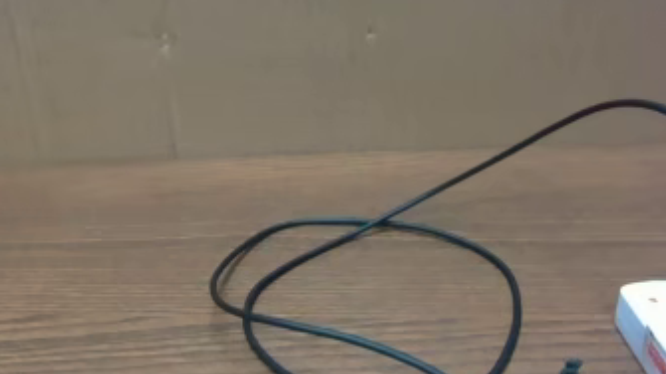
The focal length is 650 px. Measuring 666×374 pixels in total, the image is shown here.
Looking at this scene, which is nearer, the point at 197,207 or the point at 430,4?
the point at 197,207

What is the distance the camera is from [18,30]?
593 mm

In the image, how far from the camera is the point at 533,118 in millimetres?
632

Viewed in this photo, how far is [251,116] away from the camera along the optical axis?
24.82 inches

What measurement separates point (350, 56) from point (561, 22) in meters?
0.184

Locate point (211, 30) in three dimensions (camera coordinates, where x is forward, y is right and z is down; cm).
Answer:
(59.6, -11.5, -14.7)

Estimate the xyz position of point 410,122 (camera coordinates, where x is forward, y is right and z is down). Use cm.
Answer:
(63.3, 7.1, -6.2)

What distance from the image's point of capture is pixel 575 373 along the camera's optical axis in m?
0.318

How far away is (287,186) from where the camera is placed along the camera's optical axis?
580 millimetres

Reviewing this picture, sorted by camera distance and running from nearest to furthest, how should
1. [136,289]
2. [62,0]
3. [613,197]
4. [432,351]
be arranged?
1. [432,351]
2. [136,289]
3. [613,197]
4. [62,0]

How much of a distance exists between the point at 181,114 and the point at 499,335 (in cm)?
37.5

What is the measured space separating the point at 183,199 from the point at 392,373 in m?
0.270

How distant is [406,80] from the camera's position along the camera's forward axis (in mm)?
617

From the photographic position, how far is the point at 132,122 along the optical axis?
2.072 ft

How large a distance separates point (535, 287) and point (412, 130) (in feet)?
0.780

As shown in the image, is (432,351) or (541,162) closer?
(432,351)

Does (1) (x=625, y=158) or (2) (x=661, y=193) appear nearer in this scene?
(2) (x=661, y=193)

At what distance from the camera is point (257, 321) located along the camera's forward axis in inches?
16.00

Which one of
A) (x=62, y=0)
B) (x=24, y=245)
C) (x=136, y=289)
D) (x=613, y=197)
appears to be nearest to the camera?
(x=136, y=289)

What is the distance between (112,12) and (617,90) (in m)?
0.470

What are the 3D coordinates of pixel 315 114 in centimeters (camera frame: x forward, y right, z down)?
(63.0, -1.9, -7.0)

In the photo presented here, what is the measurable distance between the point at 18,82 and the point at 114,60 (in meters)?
0.105

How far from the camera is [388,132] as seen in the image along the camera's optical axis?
63.8 cm
